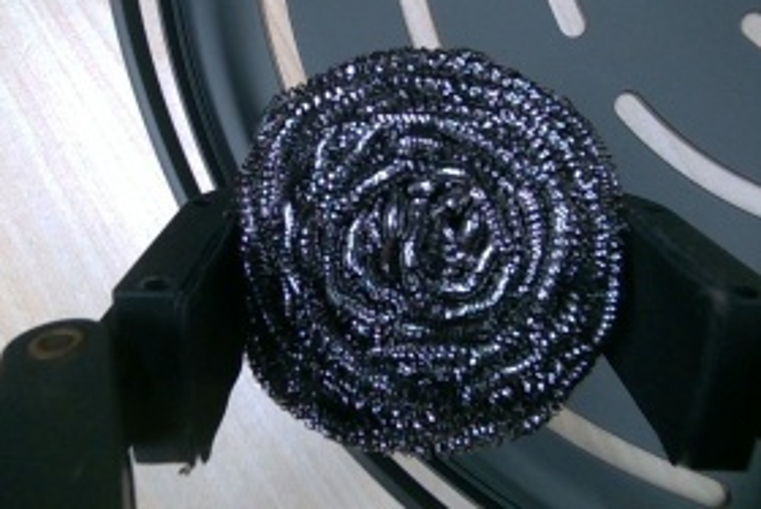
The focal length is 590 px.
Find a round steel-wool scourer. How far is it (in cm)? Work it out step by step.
Position in the image: (430, 194)
Opposite edges: (419, 51), (445, 453)
Apparent size = sqrt((445 - 419)^2 + (453 - 51)^2) = 403 px
Physical size ≈ 5.2 cm
Distance = focal length * physical size / apparent size = 590 * 5.2 / 403 = 7.6 cm
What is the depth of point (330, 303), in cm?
7.5
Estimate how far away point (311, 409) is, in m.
0.08
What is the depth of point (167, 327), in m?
0.07
